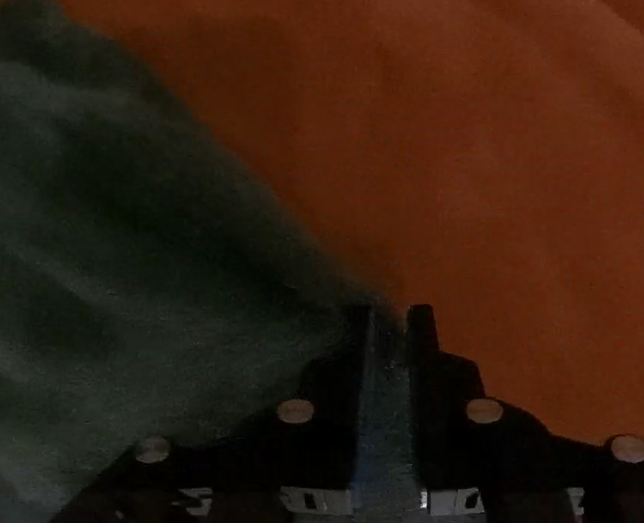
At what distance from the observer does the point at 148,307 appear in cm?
14.2

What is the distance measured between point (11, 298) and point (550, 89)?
22.6 cm

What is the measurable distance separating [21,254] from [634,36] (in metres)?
0.281

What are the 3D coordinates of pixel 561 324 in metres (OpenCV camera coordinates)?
(0.087, 0.026, 0.156)

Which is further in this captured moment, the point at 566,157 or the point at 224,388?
the point at 566,157

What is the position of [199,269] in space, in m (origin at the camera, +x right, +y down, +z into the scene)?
(-0.040, 0.003, 0.149)

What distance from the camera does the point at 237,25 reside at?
0.621 ft

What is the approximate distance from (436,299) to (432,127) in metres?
0.067

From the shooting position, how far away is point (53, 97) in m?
0.167

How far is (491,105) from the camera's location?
17.2cm

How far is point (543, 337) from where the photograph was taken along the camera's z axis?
0.156 metres

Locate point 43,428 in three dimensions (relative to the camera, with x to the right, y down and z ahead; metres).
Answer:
(-0.093, 0.057, 0.128)

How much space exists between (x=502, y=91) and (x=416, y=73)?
36mm

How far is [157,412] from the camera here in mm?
132

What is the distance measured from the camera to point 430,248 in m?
0.165

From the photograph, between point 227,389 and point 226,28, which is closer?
point 227,389

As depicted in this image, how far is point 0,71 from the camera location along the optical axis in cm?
17.5

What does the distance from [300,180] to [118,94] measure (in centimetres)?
8.2

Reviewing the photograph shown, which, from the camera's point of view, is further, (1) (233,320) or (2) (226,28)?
(2) (226,28)

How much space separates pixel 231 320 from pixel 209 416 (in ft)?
0.100

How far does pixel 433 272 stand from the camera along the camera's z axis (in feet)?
0.538
